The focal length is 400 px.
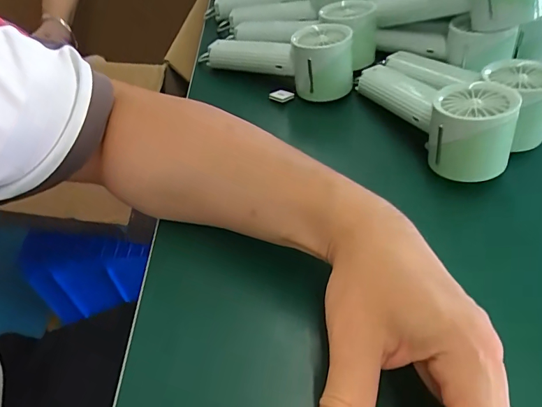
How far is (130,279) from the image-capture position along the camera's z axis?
0.886 m

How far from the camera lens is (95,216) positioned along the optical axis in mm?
483

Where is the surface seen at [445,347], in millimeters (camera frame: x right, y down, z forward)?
(74, 61, 171)

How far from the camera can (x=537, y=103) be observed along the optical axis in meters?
0.330

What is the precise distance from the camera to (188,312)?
0.294 m

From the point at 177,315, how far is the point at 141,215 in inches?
19.20

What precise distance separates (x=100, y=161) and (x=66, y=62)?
7.7 centimetres

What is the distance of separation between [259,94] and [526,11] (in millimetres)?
260

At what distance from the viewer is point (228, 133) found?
0.932 ft

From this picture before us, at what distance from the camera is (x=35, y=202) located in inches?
19.40

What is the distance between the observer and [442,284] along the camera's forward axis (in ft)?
0.631

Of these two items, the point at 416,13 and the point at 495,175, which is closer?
the point at 495,175

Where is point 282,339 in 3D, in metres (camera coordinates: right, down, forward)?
(0.008, 0.094, 0.282)

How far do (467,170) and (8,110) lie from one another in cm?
33.4

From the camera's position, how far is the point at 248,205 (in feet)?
0.877

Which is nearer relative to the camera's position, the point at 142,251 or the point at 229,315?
the point at 229,315

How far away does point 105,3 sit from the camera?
104.4 cm

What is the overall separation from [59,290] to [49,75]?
0.790m

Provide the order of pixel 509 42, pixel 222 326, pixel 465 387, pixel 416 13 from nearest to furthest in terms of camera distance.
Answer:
1. pixel 465 387
2. pixel 222 326
3. pixel 509 42
4. pixel 416 13

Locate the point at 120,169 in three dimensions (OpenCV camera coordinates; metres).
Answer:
(-0.117, -0.026, 0.314)

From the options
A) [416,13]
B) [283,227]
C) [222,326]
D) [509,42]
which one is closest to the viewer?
[283,227]

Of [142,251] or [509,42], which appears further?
[142,251]

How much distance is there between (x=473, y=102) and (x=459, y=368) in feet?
0.743
